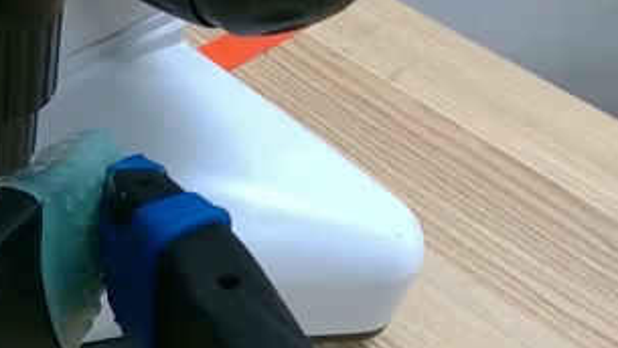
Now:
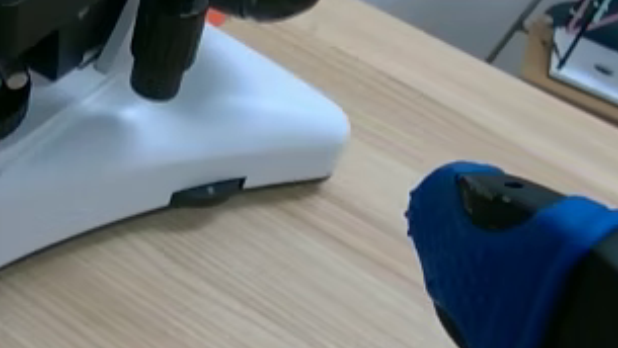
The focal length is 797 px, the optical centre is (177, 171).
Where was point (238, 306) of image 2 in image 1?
out of view
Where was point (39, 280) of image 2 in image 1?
out of view
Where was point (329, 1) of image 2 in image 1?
[423, 38]
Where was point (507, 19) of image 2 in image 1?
out of view
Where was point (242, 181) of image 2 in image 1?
hidden
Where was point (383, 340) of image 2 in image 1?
out of view
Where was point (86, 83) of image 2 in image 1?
out of view
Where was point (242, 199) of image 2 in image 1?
out of view
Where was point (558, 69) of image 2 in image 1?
out of view
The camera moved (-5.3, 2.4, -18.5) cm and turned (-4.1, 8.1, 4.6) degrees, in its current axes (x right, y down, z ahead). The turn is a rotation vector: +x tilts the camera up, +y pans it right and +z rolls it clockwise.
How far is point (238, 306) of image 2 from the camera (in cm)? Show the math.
Match in image 1: out of view, so can't triangulate
Depth by eye: about 36.9 cm
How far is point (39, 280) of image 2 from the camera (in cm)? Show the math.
Match in image 1: out of view, so can't triangulate
Depth by eye: about 35.6 cm
